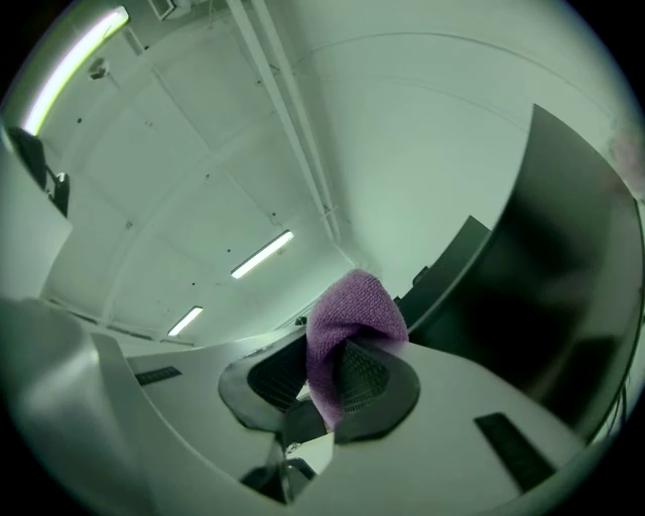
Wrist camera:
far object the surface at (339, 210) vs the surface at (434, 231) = the surface at (339, 210)
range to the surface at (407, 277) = 247 cm
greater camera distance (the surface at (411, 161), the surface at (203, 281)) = the surface at (203, 281)
